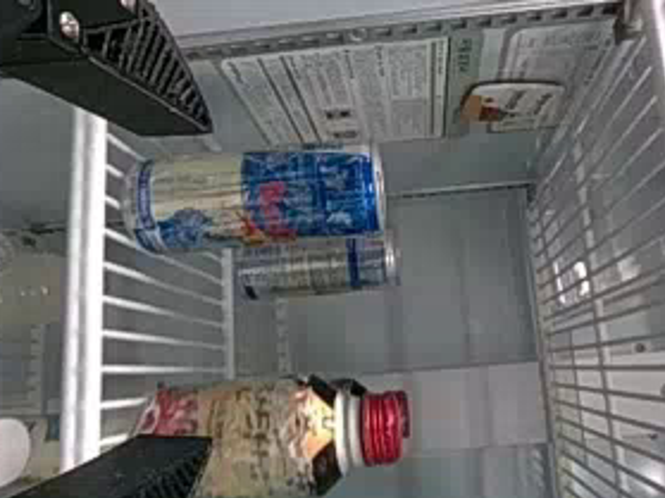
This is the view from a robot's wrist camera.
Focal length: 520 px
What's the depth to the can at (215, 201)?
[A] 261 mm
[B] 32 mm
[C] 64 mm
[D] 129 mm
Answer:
A
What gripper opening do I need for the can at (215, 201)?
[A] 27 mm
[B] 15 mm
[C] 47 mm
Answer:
C
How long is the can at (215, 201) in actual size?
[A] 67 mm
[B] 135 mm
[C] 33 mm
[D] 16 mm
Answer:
B
